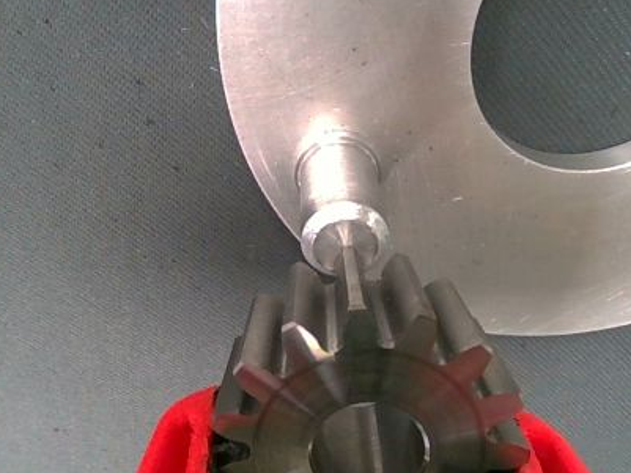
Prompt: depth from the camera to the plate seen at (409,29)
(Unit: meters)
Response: 0.108 m.

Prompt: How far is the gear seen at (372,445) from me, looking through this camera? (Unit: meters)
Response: 0.078 m.

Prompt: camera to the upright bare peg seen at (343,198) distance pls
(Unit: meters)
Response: 0.103 m.

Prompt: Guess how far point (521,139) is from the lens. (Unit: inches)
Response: 5.1 in.

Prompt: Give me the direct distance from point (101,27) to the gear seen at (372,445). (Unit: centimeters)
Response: 8.9 cm.

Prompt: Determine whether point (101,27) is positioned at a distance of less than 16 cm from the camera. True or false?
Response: True.

